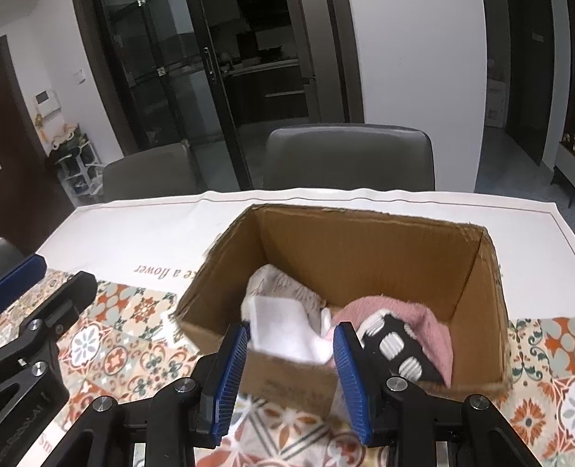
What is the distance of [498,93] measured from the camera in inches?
88.34

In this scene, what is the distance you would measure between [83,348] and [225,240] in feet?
1.144

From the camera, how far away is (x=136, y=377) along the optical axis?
0.307 m

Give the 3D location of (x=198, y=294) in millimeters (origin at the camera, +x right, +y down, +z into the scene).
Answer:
(-72, 48, 217)

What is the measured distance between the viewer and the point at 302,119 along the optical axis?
3.002 metres

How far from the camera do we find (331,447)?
21.4 cm

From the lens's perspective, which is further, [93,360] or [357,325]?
[93,360]

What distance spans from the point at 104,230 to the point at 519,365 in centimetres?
87.8

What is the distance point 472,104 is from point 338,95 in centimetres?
64.1

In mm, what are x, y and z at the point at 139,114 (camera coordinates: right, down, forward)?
(-973, -805, 1589)

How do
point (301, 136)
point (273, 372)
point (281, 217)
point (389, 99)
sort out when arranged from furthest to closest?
point (389, 99), point (301, 136), point (281, 217), point (273, 372)

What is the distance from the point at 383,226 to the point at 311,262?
9.4 cm

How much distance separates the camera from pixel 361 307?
0.250 m

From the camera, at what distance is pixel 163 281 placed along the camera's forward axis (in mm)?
446

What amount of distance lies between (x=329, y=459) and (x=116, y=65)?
6.746 ft

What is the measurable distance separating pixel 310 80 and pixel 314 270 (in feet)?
4.495

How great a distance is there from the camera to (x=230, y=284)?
0.852ft

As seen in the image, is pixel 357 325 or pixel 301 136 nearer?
pixel 357 325

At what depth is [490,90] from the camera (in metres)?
2.272

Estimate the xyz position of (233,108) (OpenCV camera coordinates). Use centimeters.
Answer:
(-66.6, -154.9, 325.0)

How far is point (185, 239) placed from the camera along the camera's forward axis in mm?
526

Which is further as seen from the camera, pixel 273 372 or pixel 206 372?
pixel 273 372

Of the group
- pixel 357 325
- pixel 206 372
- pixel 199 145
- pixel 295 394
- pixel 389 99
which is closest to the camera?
pixel 206 372
